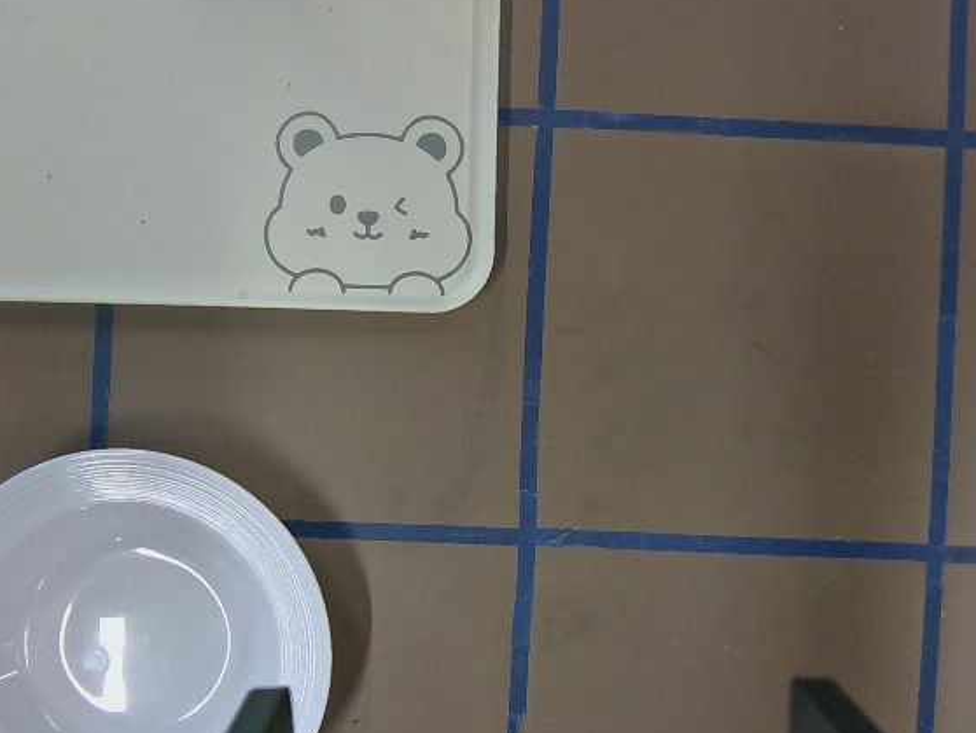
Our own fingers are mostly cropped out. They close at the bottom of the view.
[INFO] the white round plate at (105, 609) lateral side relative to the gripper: left
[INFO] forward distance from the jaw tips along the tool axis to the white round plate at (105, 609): 29.1 cm
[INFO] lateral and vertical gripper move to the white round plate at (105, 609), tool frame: left by 22.2 cm, then down by 8.9 cm
